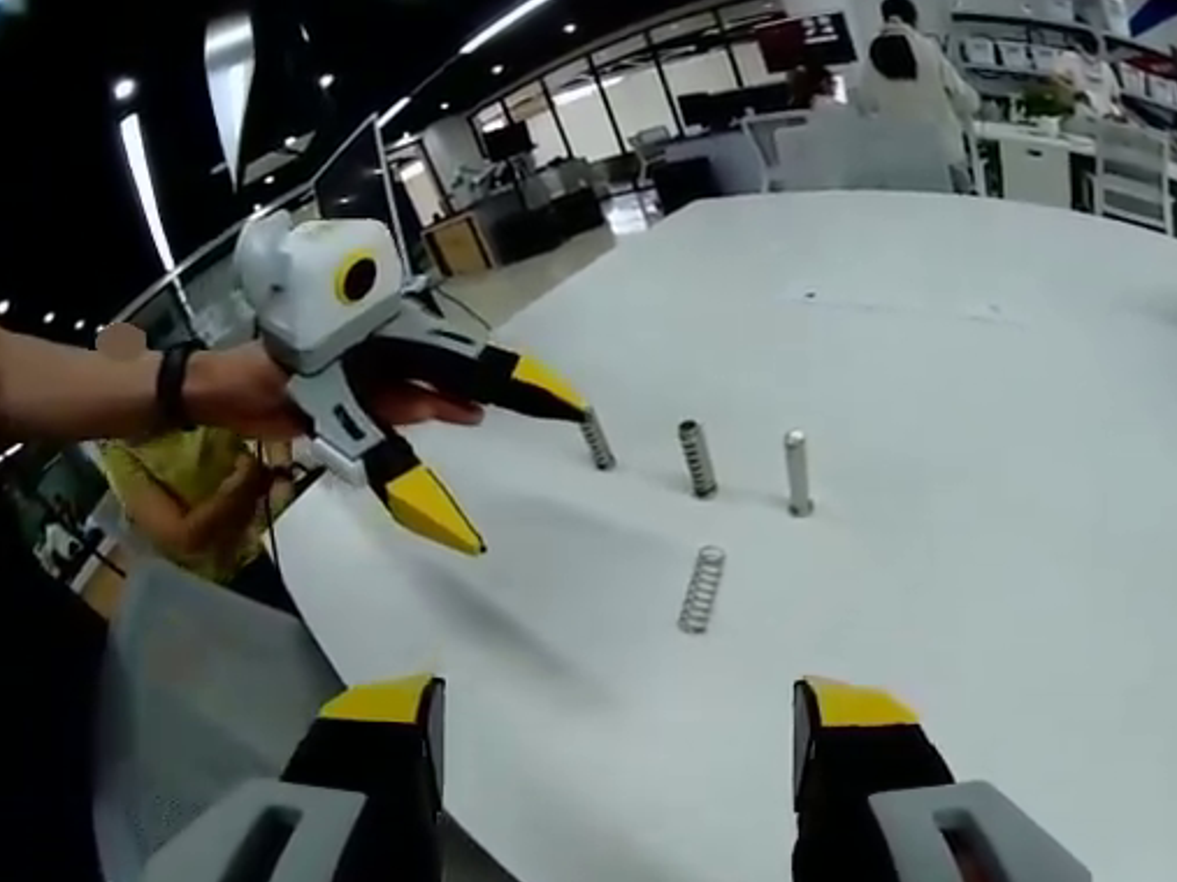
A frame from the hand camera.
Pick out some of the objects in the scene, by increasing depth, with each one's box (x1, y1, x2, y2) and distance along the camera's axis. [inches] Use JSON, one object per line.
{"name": "metal spring", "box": [678, 545, 727, 634], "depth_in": 11.0}
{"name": "metal spring", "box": [678, 420, 717, 499], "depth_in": 11.9}
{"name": "metal spring", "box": [580, 409, 618, 471], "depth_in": 14.5}
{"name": "white chair", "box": [845, 116, 959, 193], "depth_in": 34.8}
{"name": "white chair", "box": [773, 109, 864, 193], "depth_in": 38.0}
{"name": "white chair", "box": [741, 111, 815, 193], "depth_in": 71.2}
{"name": "computer monitor", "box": [483, 123, 534, 162], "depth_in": 168.6}

